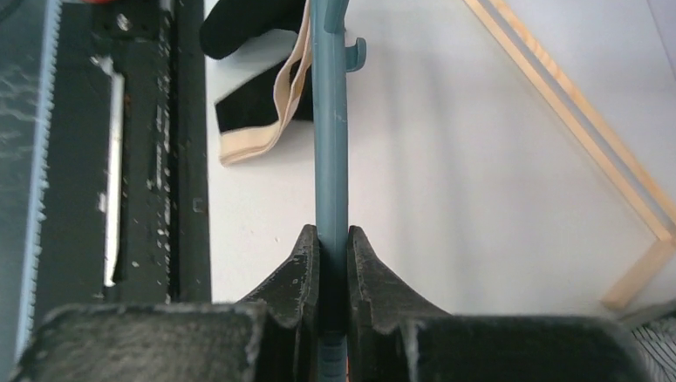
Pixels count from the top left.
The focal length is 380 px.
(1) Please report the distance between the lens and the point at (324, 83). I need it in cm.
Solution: 12.6 cm
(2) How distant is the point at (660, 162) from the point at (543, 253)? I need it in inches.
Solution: 9.8 in
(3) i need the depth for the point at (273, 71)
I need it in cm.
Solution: 42.1 cm
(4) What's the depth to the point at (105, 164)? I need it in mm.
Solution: 389 mm
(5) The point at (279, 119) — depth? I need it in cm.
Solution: 38.1 cm
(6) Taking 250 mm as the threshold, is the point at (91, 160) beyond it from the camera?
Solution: yes
